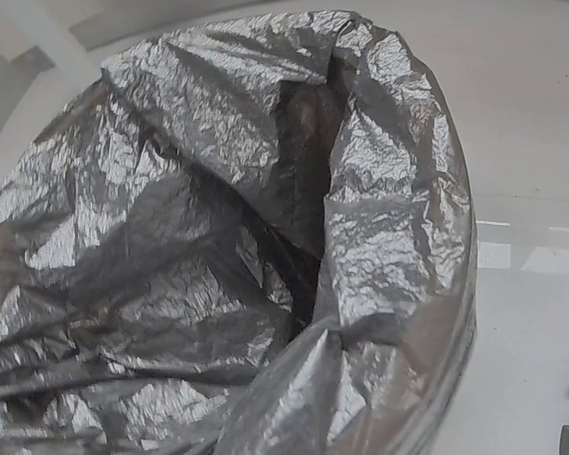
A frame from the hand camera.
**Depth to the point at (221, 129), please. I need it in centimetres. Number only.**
16.2

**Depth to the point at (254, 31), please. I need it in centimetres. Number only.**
16.1

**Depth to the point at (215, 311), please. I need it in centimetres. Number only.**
20.1

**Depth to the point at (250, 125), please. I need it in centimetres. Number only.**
16.0

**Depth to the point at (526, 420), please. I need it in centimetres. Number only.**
21.6

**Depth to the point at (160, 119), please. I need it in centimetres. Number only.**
17.0

